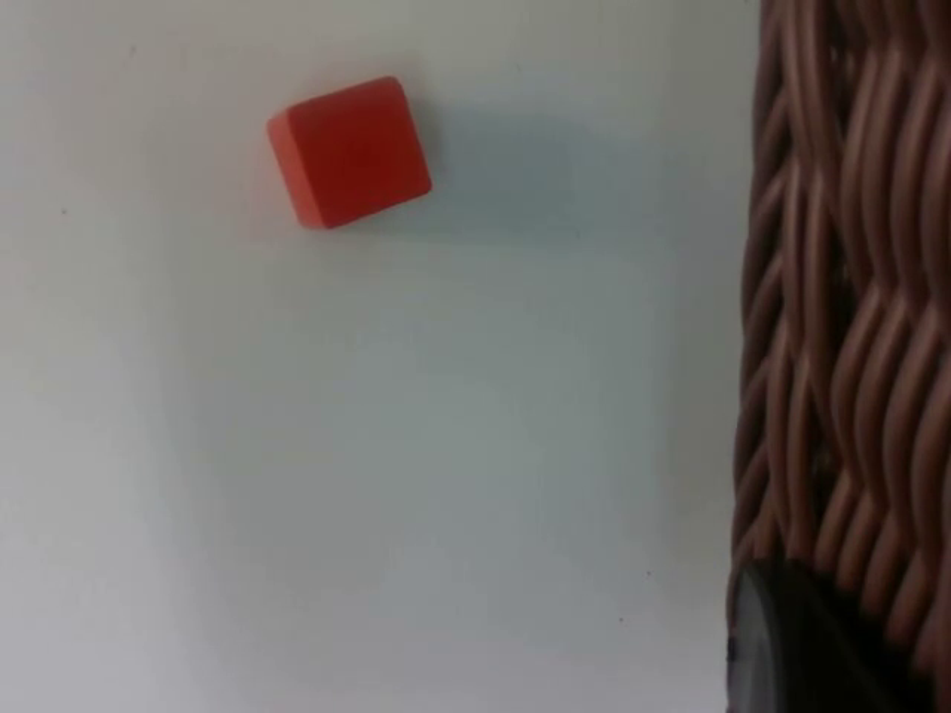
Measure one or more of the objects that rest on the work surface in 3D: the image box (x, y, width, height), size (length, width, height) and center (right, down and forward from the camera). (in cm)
- red cube: [267, 77, 165, 152]; [3.2, 2.9, 3.0]; [-3.4, -5.1, 23.3] cm

